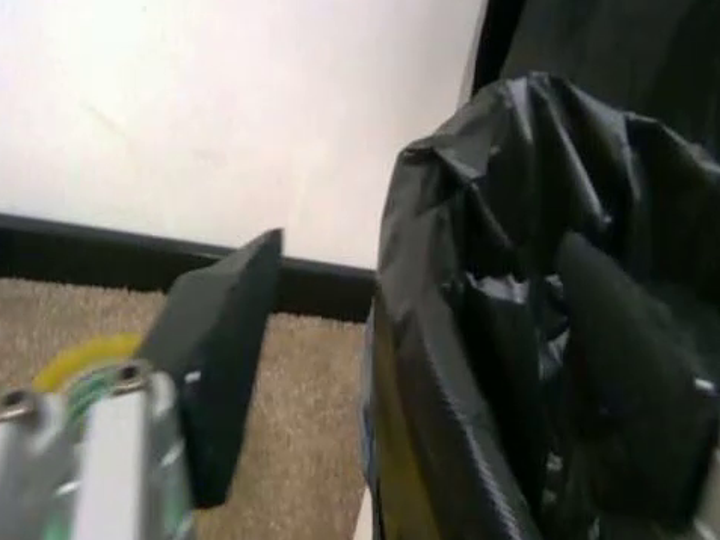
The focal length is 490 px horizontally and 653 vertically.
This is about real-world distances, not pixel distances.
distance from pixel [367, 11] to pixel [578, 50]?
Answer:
Roughly 15.3 cm.
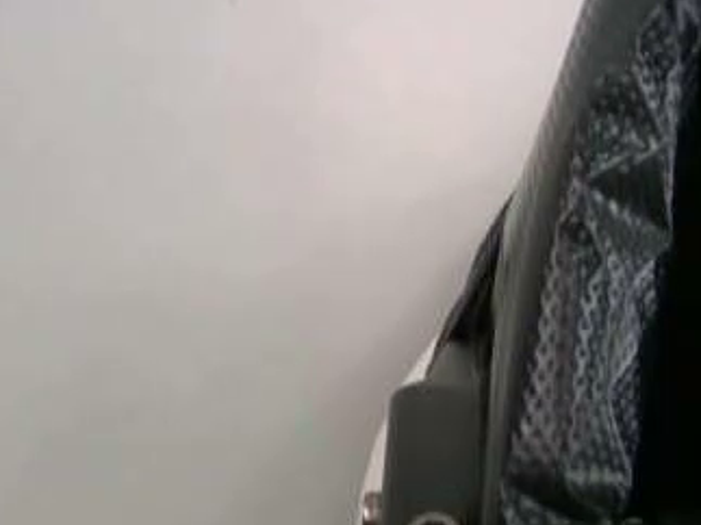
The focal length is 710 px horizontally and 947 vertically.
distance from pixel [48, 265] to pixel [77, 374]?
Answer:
Roughly 4.5 cm.
